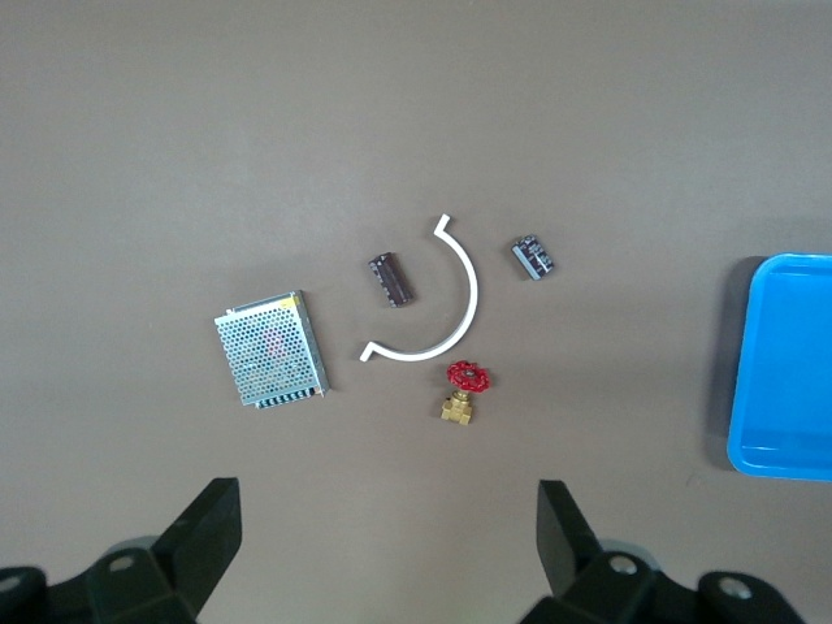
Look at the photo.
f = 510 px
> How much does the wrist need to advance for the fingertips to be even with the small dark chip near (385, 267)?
16.9 inches more.
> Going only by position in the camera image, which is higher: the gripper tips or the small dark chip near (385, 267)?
In the camera image, the small dark chip near (385, 267) appears higher than the gripper tips.
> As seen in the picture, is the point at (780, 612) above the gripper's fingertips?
No.
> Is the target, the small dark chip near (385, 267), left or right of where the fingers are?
My answer: left.
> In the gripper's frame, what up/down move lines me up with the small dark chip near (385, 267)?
It's 3.3 inches up in the gripper's frame.
